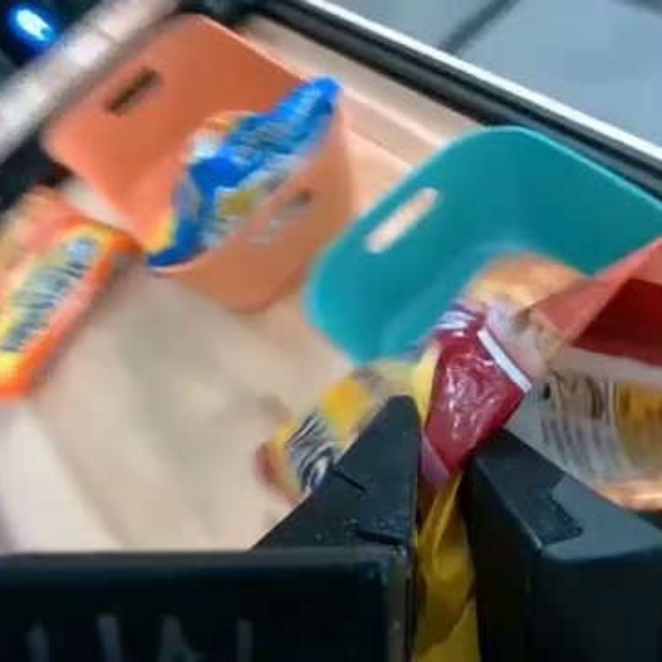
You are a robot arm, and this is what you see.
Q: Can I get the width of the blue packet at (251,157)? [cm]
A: Approximately 3.8cm.
